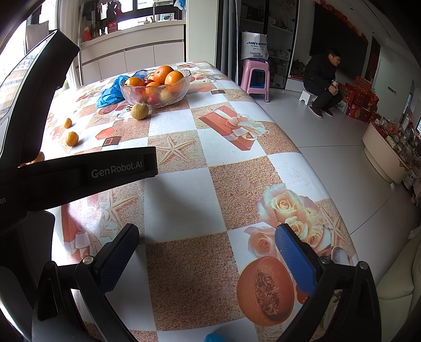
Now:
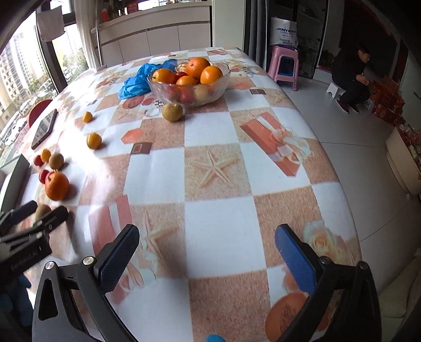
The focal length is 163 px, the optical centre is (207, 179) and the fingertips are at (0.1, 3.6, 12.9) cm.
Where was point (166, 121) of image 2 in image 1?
[135, 119]
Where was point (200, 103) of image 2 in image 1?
[164, 103]
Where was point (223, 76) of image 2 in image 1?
[184, 78]
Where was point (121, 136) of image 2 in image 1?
[95, 135]
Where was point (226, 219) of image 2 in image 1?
[182, 187]
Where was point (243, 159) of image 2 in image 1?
[199, 141]
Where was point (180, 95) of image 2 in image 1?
[147, 98]
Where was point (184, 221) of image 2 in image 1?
[143, 191]
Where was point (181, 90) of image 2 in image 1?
[148, 93]
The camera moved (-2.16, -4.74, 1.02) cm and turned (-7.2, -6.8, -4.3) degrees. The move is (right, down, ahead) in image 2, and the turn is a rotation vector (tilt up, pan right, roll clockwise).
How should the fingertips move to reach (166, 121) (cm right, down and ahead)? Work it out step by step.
In image 1: (135, 119)
Lens distortion: too large to triangulate
Depth by eye ≈ 21.5 cm
Right of the camera ≈ -5.8 cm
Down from the camera ≈ -8.2 cm
Offset = (right, down, depth) - fingertips = (-5.8, -8.2, 21.5) - (0.1, 3.6, 12.9) = (-5.9, -11.8, 8.6) cm
If I closed now, would that point be between the fingertips? no
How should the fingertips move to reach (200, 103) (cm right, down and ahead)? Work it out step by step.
In image 1: (164, 103)
Lens distortion: too large to triangulate
Depth by eye ≈ 21.3 cm
Right of the camera ≈ -1.1 cm
Down from the camera ≈ -10.8 cm
Offset = (right, down, depth) - fingertips = (-1.1, -10.8, 21.3) - (0.1, 3.6, 12.9) = (-1.2, -14.4, 8.4) cm
If I closed now, would that point be between the fingertips? no
